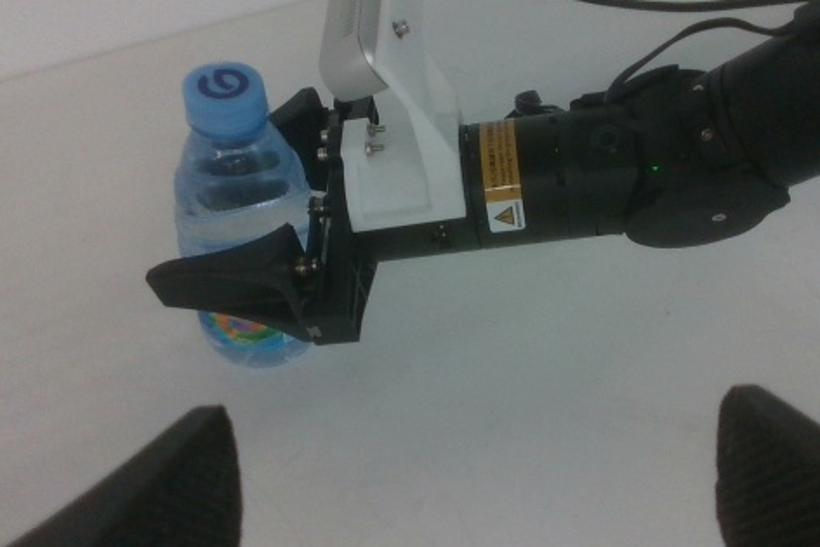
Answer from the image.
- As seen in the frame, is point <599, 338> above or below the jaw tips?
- above
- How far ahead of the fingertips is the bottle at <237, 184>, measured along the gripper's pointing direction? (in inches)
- 8.2 inches
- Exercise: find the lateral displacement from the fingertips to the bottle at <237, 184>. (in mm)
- left by 94 millimetres
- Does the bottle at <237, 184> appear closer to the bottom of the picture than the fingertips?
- no
